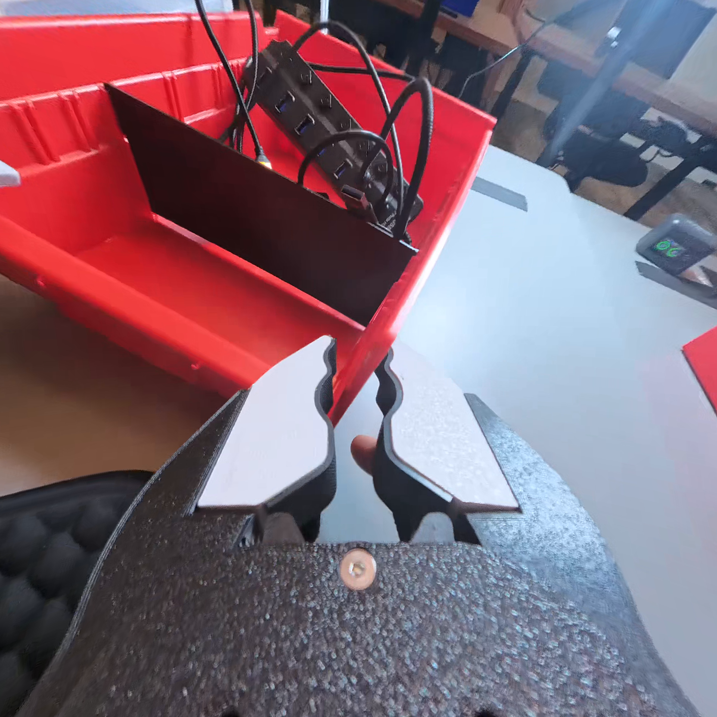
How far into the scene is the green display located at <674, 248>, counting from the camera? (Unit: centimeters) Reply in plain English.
From the viewpoint of this photo, the green display located at <674, 248> is 46.3 cm away.
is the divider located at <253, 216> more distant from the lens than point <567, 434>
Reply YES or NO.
NO
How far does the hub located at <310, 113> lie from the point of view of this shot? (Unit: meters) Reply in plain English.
From the lens, the hub located at <310, 113> is about 0.208 m away.
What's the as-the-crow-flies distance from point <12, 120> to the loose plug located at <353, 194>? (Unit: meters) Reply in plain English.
Measured in 3D, the distance from point <12, 120> to the loose plug located at <353, 194> is 0.161 m.
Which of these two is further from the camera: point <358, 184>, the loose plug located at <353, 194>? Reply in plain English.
Between point <358, 184> and the loose plug located at <353, 194>, the object deeper in the scene is point <358, 184>.
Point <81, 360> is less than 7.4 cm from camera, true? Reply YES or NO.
NO
